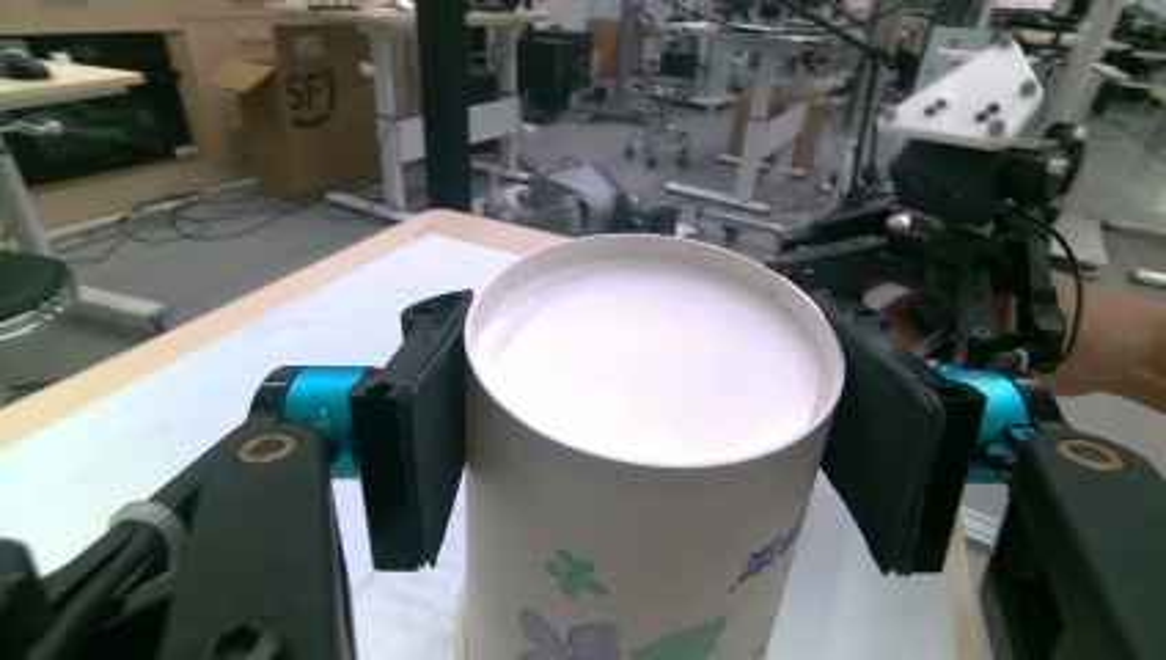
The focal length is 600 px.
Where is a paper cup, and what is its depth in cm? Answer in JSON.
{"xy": [658, 356], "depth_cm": 9.1}
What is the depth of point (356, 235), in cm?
221.5
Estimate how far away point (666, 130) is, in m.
3.557
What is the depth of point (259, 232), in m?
2.177
